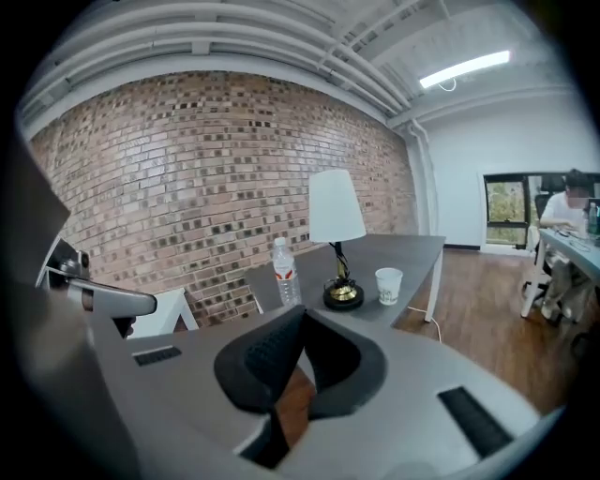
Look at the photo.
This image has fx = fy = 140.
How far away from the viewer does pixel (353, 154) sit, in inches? 53.3
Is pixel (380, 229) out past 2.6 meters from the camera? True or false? False.
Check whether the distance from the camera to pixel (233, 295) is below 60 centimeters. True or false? False.
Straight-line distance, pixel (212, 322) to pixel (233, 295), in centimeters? 24.2
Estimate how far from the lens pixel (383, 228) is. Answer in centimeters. 168.4
